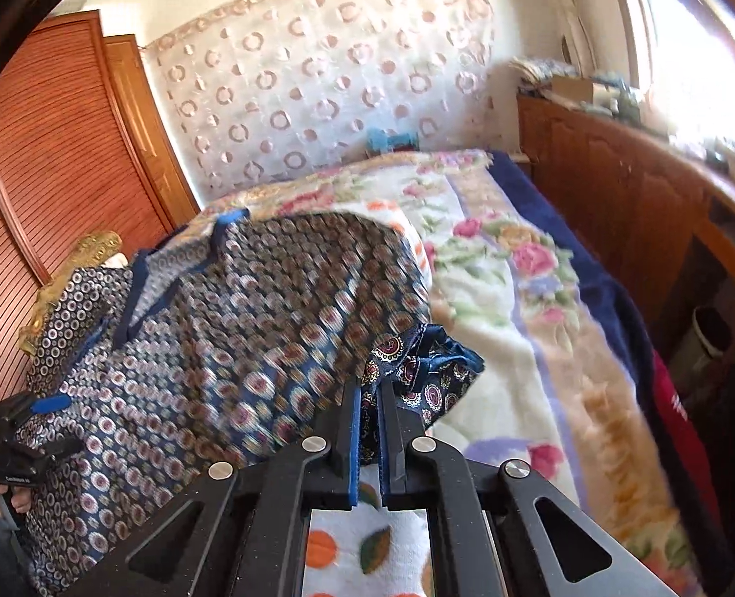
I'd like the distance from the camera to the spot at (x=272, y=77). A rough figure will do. approx. 146 centimetres
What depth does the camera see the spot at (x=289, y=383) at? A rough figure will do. approx. 18 centimetres
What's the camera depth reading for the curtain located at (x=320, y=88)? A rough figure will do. approx. 152 centimetres
